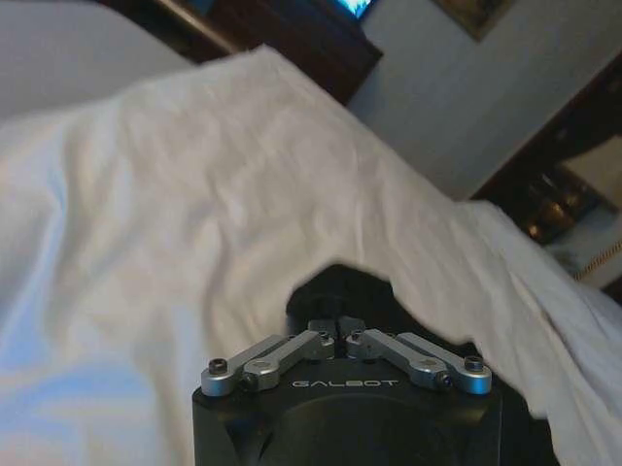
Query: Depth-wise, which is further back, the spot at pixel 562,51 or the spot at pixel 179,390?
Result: The spot at pixel 562,51 is the more distant one.
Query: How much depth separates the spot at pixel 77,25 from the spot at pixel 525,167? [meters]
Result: Just about 2.36 meters.
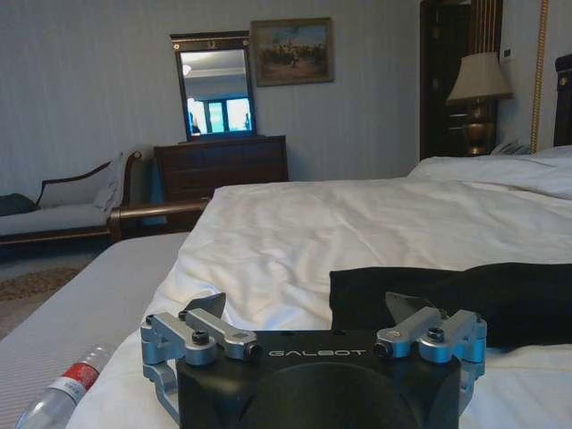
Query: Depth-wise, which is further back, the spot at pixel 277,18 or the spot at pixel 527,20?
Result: The spot at pixel 277,18 is the more distant one.
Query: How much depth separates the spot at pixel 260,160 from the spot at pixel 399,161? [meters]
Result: Just about 0.72 meters.
